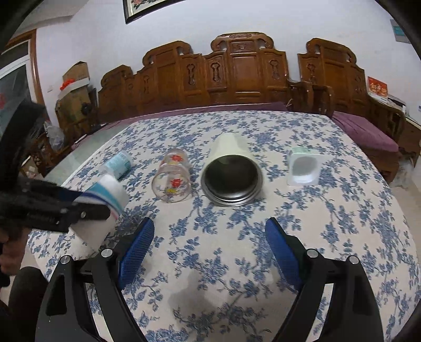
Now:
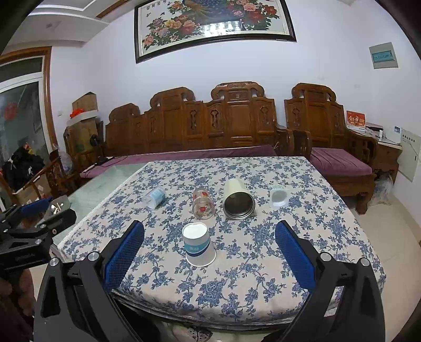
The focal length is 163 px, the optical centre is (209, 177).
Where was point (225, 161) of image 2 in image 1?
[224, 115]
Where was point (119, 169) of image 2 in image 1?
[102, 134]
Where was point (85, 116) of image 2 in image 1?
[75, 86]
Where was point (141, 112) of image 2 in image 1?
[134, 73]
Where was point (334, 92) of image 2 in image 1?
[354, 53]
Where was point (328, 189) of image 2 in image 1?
[367, 163]
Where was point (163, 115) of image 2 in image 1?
[157, 73]
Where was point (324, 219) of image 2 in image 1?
[370, 213]
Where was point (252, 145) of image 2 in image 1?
[260, 101]
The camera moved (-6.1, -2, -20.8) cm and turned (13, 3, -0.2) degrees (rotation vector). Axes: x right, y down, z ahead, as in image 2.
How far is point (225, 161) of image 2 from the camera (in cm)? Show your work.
Same point in image 1: (224, 115)
Lens distortion: small
With the camera's turn undone = (224, 115) rotated by (-13, -3, 0.2) degrees = (215, 155)
Shift in x = 215 - 225 = -10 px
Pixels from centre = 215 - 209 = 6 px
Depth = (focal length * move right - pixels from centre * move ahead) / shift = (163 * (-6.1) - 6 * (-20.8)) / (-10) = (-994.3 - (-124.8)) / (-10) = -869.5 / (-10) = 87.0 cm
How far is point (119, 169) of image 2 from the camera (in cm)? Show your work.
Same point in image 1: (102, 134)
Lens distortion: too large to triangulate
Estimated depth ≈ 100.7 cm
